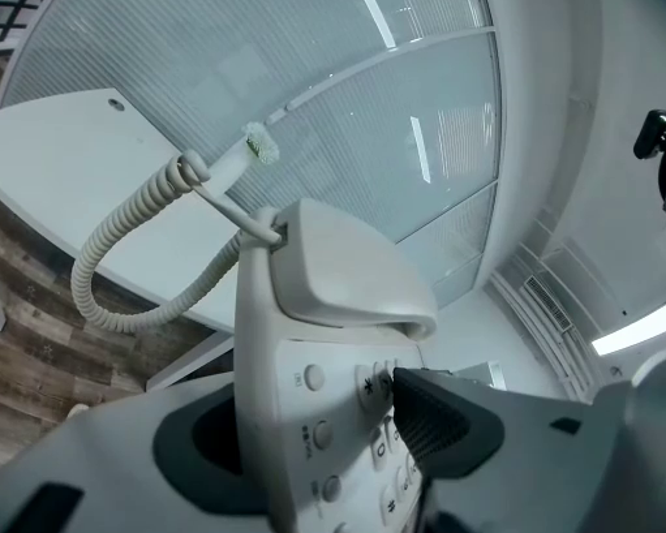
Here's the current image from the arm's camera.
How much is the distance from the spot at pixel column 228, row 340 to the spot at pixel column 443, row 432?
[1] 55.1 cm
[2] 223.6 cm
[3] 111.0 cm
1
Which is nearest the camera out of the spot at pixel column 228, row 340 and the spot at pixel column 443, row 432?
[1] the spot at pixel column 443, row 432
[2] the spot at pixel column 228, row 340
1
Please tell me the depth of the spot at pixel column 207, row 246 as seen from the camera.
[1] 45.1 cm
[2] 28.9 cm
1
